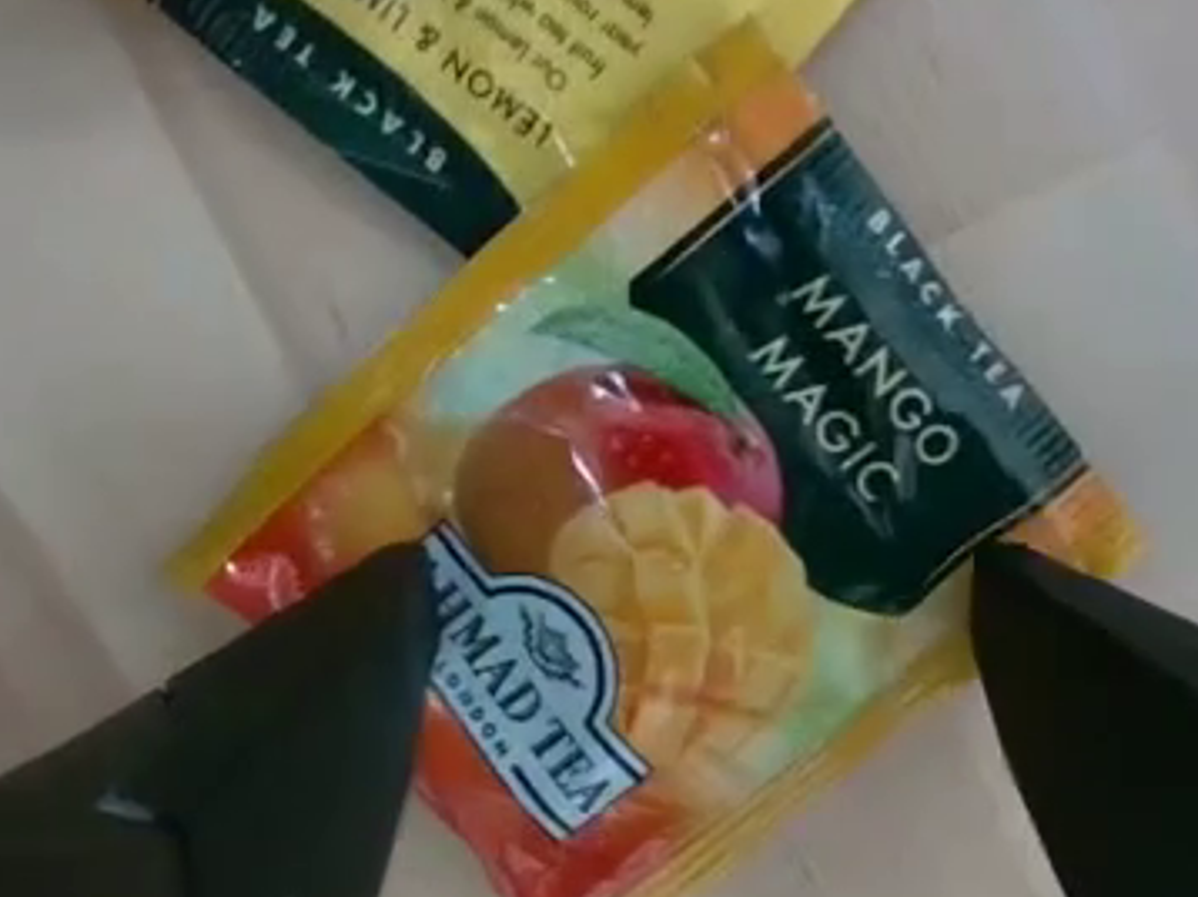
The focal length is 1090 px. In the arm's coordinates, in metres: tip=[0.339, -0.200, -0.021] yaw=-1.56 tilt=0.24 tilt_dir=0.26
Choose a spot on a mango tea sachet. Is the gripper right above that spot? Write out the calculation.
Mango tea sachet: at (677, 577)
Where the gripper would land: (725, 604)
Gap right in the picture: about -0.005 m
Gap up in the picture: about 0.008 m
Picture right, in the arm's axes = (cos(yaw), sin(yaw)) = (cos(-1.56), sin(-1.56)) = (0.011, -1.000)
Picture up, in the arm's axes = (-sin(yaw), cos(yaw)) = (1.000, 0.011)
Move = gap right * picture right + gap up * picture up = -0.005 * (0.011, -1.000) + 0.008 * (1.000, 0.011) = (0.008, 0.005) m
Goal = tip + move = (0.339, -0.200) + (0.008, 0.005) = (0.347, -0.195) m
Distance to move = sqrt(0.008^2 + 0.005^2) = 0.009 m
Lined up (within 0.02 m)? 0.009 < 0.02, so yes
